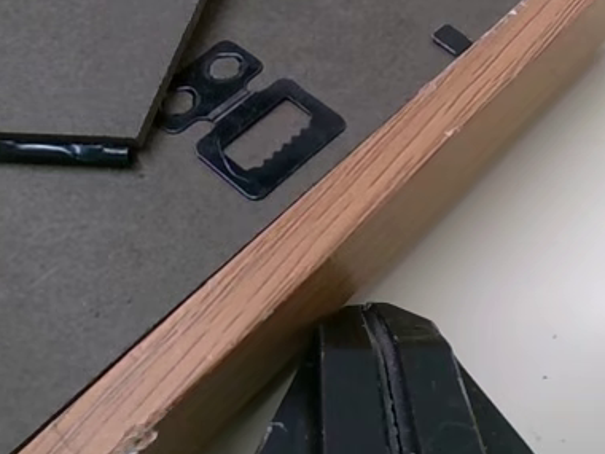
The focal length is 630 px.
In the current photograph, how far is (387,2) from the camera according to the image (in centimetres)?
11.5

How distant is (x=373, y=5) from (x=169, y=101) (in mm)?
41

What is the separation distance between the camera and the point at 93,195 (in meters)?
0.10

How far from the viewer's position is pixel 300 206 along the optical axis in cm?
8.8

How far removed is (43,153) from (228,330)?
0.05 meters

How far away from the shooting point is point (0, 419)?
76 mm

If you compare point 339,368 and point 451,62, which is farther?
point 451,62

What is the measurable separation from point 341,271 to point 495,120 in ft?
0.12

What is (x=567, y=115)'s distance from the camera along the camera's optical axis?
0.419 ft

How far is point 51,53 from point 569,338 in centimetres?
10.0

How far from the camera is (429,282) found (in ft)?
0.36

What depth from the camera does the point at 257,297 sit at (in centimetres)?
7.9

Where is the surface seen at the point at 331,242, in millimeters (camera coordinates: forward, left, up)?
(84, -4, -2)

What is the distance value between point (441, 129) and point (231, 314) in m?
0.04

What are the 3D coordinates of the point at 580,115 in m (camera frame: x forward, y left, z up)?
(0.127, -0.056, 0.022)

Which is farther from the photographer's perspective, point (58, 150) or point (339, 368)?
point (58, 150)

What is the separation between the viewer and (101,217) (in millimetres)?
94

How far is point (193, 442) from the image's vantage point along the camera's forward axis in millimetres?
81

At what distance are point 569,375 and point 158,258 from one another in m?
0.07

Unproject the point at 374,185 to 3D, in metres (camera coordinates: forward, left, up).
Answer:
(0.089, -0.010, 0.006)

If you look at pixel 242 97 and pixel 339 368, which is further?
pixel 242 97
